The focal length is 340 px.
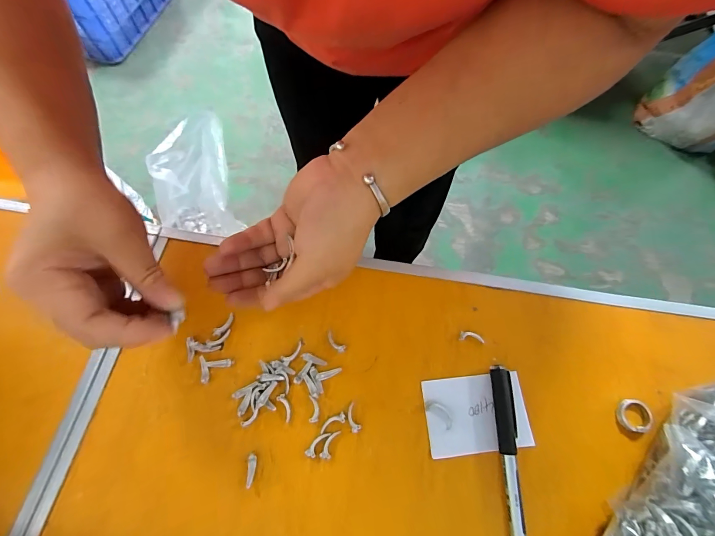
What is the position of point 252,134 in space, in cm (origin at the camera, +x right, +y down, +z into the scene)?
(-36.6, -46.4, 119.2)

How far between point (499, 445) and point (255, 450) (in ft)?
0.57

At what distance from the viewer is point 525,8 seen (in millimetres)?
185

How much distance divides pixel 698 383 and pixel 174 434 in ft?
1.24

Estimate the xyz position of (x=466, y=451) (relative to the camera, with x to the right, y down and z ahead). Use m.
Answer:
(0.077, 0.129, 0.242)

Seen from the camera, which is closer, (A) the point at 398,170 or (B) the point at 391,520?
(A) the point at 398,170

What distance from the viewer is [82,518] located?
23.1 cm

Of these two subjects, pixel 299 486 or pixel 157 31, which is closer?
pixel 299 486

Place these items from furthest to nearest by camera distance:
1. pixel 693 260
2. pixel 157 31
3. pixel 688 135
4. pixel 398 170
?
pixel 157 31, pixel 688 135, pixel 693 260, pixel 398 170

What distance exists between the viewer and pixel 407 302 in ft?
0.91

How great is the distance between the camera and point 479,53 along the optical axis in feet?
0.63

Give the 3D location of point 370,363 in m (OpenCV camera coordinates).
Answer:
(0.010, 0.074, 0.266)

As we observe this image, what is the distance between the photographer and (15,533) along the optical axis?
22.5 cm

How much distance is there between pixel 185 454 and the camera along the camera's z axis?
0.25m

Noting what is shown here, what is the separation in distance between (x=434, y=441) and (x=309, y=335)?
12.1cm

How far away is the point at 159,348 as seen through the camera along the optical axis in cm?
27.4

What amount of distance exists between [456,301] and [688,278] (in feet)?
3.67

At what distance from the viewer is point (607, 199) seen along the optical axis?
1161 mm

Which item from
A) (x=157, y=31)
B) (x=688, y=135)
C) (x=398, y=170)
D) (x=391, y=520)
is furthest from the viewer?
(x=157, y=31)

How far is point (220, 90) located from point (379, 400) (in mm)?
1333

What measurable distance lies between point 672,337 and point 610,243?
993mm

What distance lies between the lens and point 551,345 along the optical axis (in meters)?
0.27

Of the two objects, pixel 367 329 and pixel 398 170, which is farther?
pixel 367 329
